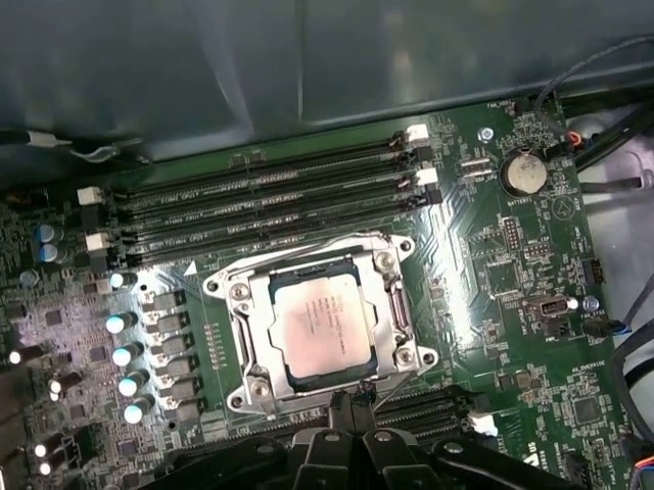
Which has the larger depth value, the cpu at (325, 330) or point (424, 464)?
cpu at (325, 330)
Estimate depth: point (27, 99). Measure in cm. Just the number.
12.2
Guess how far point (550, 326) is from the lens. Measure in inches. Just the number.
8.0
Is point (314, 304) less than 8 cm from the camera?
no
